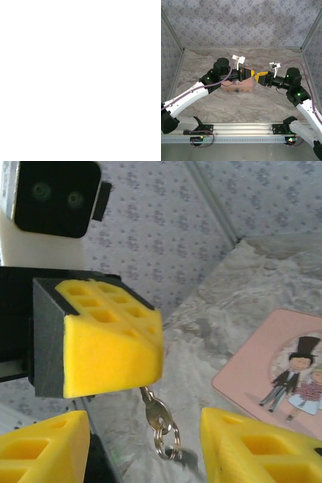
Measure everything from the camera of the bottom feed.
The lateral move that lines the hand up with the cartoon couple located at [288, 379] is nineteen centimetres to the right.
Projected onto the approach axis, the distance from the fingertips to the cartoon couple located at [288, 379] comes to twenty-one centimetres.
